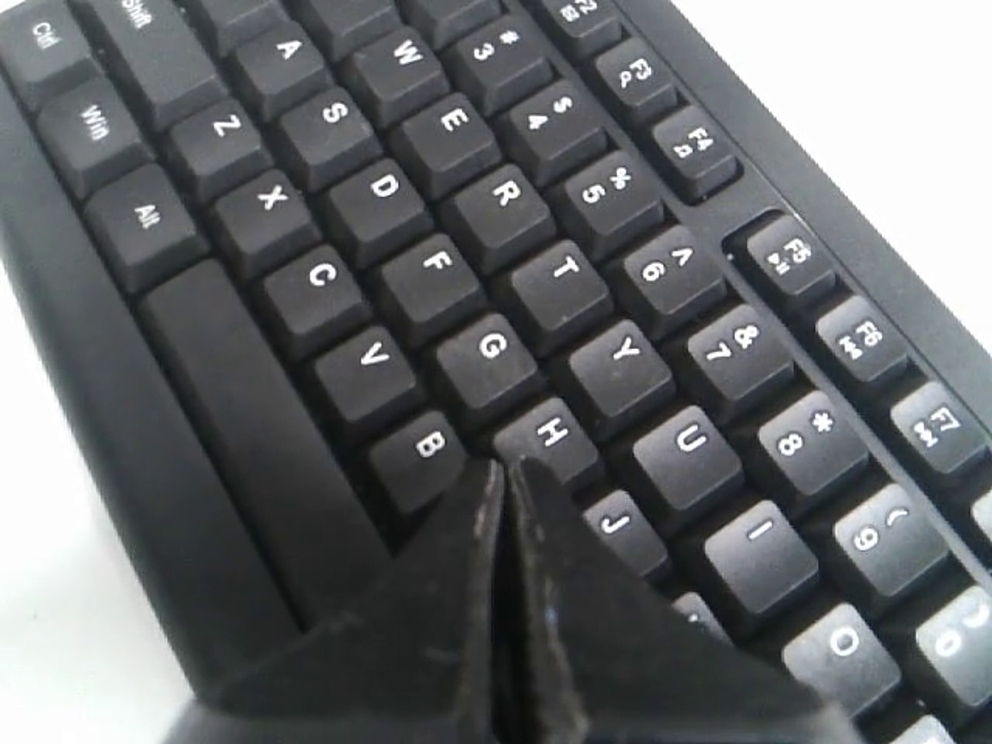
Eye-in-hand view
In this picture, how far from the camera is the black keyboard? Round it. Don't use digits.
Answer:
Fourteen centimetres
